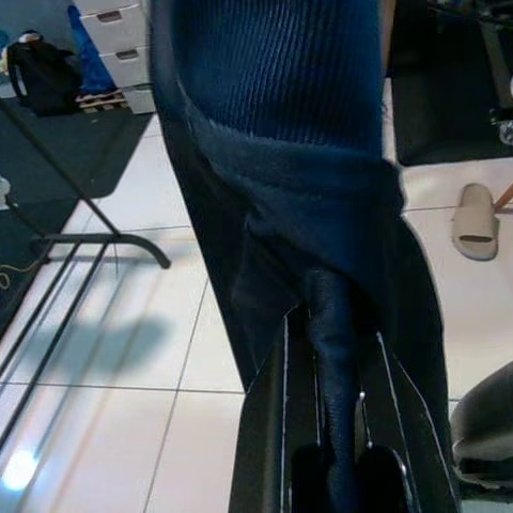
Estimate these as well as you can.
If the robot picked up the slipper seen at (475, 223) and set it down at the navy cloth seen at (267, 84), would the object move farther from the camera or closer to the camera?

Closer

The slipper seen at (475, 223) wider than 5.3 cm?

Yes

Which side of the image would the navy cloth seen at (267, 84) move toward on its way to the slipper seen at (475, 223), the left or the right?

Right

